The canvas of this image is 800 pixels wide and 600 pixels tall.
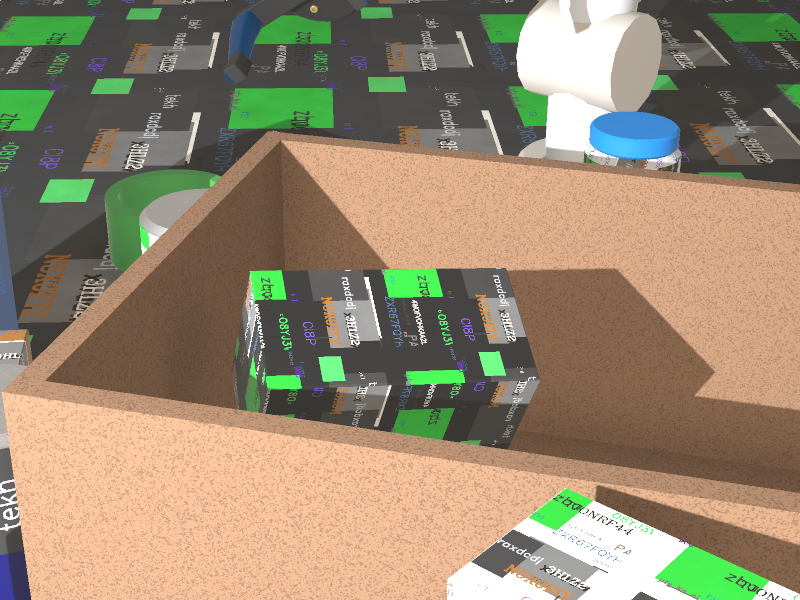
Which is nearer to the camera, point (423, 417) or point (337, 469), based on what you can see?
point (337, 469)

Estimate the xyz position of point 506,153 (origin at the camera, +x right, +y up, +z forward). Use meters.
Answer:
(0.096, 0.132, 1.222)

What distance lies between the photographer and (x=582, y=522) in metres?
0.432

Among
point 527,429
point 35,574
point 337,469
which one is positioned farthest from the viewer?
point 527,429

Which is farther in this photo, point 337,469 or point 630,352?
point 630,352

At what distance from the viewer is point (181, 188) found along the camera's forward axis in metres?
1.046

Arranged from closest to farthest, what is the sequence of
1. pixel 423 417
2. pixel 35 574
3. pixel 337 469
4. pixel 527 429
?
pixel 337 469 < pixel 35 574 < pixel 423 417 < pixel 527 429

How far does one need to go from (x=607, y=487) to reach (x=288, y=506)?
0.119 m

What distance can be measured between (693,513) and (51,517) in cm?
24.8

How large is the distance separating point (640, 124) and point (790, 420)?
0.951 feet

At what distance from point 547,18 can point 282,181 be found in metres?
0.379

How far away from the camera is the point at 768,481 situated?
0.758 meters

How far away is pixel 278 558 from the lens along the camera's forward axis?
0.514 m

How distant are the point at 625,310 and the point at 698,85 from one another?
0.716m

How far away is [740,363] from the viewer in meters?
0.748

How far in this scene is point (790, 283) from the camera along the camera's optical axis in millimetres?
720

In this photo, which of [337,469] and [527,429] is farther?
[527,429]

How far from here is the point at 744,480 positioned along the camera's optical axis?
75.9cm

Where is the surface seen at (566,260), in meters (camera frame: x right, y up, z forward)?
(0.092, 0.022, 0.747)

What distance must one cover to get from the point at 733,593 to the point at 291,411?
0.245 metres

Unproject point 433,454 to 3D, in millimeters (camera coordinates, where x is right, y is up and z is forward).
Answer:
(12, -54, 477)

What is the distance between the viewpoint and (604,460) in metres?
0.775

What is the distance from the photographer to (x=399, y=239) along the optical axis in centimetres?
76.7
